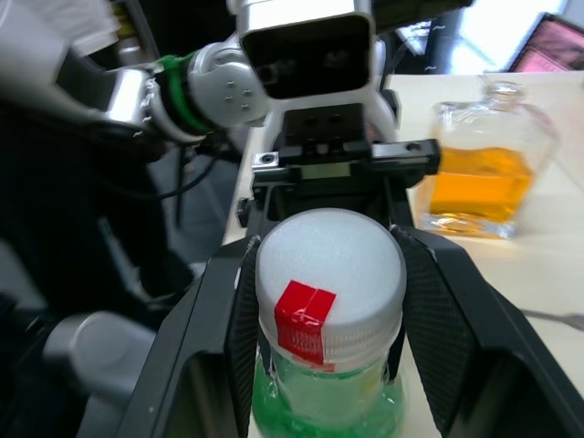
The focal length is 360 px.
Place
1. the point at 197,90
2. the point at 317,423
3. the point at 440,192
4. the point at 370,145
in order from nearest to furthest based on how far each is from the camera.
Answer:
the point at 317,423, the point at 370,145, the point at 197,90, the point at 440,192

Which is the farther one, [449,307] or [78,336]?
[78,336]

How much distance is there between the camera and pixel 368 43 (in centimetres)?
10.7

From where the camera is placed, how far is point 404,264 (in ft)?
0.29

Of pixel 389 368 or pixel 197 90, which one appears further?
pixel 197 90

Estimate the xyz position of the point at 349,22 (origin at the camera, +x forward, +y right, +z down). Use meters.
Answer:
(0.099, 0.016, -0.054)

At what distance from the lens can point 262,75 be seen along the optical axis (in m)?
0.12

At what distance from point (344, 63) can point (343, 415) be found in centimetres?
10.5

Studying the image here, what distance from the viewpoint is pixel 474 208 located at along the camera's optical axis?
1.054 feet

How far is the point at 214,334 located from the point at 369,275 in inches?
1.51

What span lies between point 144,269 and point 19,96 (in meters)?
0.73

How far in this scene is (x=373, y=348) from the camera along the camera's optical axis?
80mm

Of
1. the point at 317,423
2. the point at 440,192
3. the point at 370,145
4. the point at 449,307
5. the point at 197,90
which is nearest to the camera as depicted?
the point at 449,307

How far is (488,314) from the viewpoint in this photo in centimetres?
6.1

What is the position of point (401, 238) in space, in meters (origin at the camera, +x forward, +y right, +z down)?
(0.093, 0.028, 0.006)

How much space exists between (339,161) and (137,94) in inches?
8.38

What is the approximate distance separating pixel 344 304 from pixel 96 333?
403 millimetres

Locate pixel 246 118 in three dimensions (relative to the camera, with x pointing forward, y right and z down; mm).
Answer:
(261, -33, -70)

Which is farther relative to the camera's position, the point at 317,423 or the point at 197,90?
the point at 197,90

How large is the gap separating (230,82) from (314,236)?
0.18 metres

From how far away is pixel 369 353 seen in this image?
0.08 m

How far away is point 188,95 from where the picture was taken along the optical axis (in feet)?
0.86

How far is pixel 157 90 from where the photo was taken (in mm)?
269
